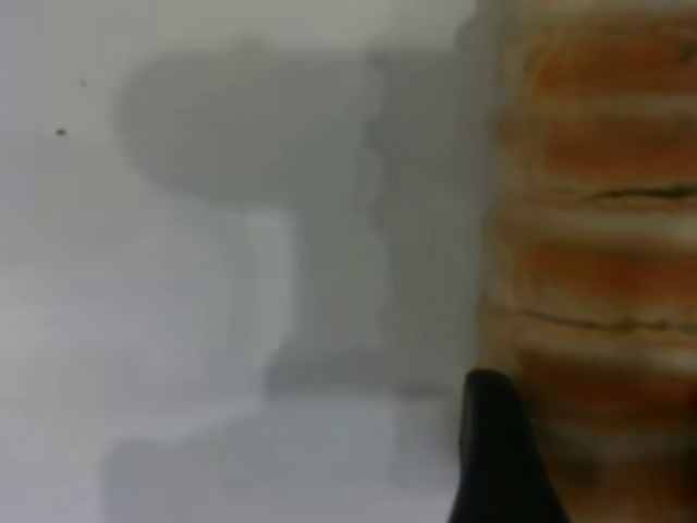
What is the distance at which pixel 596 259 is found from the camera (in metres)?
0.114

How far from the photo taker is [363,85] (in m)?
0.139

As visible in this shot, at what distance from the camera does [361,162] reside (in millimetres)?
140

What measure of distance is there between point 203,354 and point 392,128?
62 millimetres

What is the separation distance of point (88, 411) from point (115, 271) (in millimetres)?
30

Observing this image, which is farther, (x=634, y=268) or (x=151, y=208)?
(x=151, y=208)

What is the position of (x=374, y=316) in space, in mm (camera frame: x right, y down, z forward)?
(4, 10, 144)

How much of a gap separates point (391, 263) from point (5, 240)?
0.257ft

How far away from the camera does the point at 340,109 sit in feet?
0.455

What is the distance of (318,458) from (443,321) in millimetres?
40

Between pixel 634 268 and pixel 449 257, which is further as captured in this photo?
pixel 449 257

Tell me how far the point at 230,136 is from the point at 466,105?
1.95 inches

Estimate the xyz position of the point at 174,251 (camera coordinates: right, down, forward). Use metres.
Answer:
(-0.037, -0.004, 0.138)

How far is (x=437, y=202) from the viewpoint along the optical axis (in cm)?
14.2

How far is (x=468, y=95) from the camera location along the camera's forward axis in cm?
14.0

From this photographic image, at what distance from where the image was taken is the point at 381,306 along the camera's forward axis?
144 mm

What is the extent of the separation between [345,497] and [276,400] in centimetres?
2.7

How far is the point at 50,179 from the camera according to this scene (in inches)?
5.29

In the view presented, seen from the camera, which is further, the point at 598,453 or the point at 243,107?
the point at 243,107

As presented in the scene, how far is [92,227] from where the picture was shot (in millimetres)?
136

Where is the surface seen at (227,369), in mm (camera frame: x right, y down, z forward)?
(-27, 21, 142)
